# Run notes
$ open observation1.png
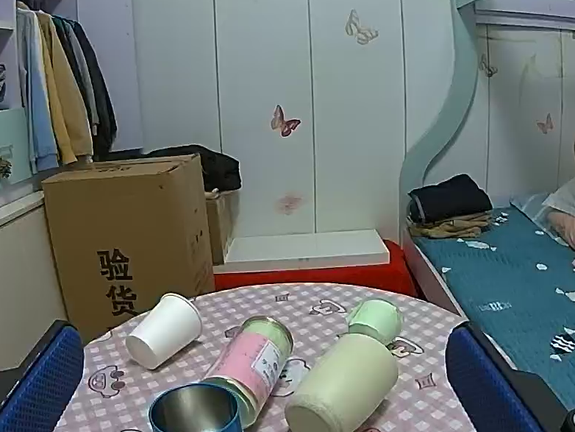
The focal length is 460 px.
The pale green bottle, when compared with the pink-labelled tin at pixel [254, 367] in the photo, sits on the right.
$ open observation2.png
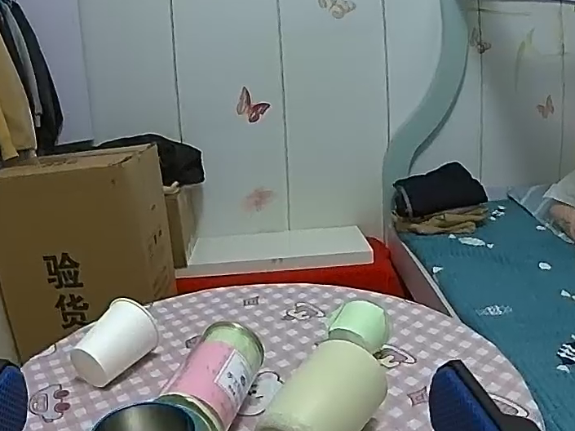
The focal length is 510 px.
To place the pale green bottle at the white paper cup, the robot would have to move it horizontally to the left in the image.
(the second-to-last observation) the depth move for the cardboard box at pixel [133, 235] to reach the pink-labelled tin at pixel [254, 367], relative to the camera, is closer
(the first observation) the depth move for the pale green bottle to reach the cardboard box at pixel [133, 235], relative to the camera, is farther
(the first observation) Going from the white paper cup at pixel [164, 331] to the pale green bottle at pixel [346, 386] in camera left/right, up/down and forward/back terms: 19.4 centimetres to the right, 0.4 centimetres down and 15.9 centimetres back.
